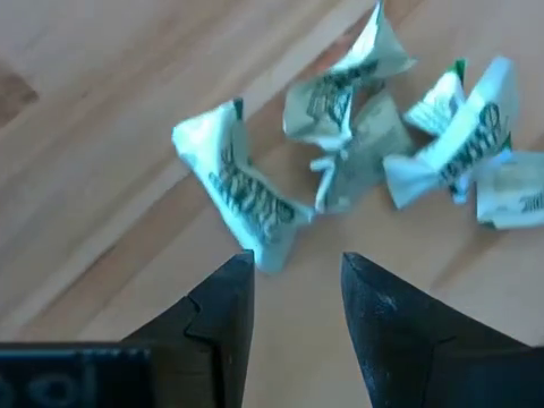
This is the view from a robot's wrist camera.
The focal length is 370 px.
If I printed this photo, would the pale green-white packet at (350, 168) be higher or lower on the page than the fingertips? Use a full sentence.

In the photo, the pale green-white packet at (350, 168) appears higher than the fingertips.

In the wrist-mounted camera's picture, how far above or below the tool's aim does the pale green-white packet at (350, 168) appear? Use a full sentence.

From the hand camera's perspective, the pale green-white packet at (350, 168) is offset from the gripper centerline by 2.5 cm up.

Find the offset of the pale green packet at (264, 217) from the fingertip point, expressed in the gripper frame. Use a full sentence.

Measured from the fingertips in the gripper frame, the pale green packet at (264, 217) lies 1.1 cm left, 1.5 cm up and 0.6 cm forward.

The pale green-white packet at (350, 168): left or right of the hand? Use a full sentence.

For alignment with the pale green-white packet at (350, 168), the direction of travel is right.

